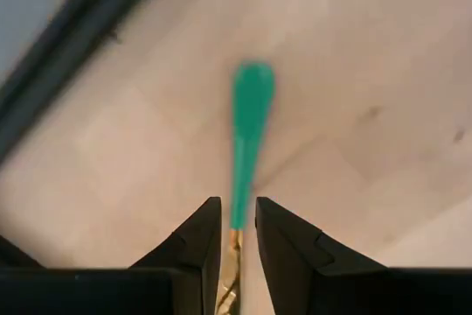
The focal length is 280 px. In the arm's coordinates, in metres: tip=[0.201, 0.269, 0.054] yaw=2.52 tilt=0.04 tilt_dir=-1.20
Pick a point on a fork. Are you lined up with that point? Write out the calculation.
Fork: at (246, 139)
Where the gripper would land: (238, 162)
Offset right in the picture ≈ 0.004 m
Offset up in the picture ≈ 0.013 m
Picture right, in the arm's axes = (cos(yaw), sin(yaw)) = (cos(2.52), sin(2.52)) = (-0.813, 0.582)
Picture up, in the arm's axes = (-sin(yaw), cos(yaw)) = (-0.582, -0.813)
Move = offset right · picture right + offset up · picture up = 0.004 · (-0.813, 0.582) + 0.013 · (-0.582, -0.813) = (-0.011, -0.008) m
New position = tip + move = (0.201, 0.269) + (-0.011, -0.008) = (0.190, 0.261) m
Length of the move = √((-0.011)² + (-0.008)²) = 0.014 m
Lined up (within 0.02 m)? 0.014 < 0.02, so yes
